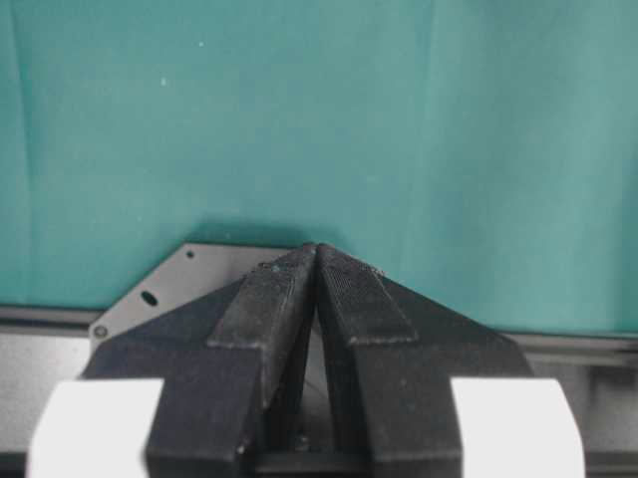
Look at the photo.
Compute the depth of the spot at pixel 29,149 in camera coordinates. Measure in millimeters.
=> around 384 mm
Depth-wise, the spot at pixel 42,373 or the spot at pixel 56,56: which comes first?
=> the spot at pixel 56,56
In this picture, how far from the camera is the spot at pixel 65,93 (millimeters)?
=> around 375 mm
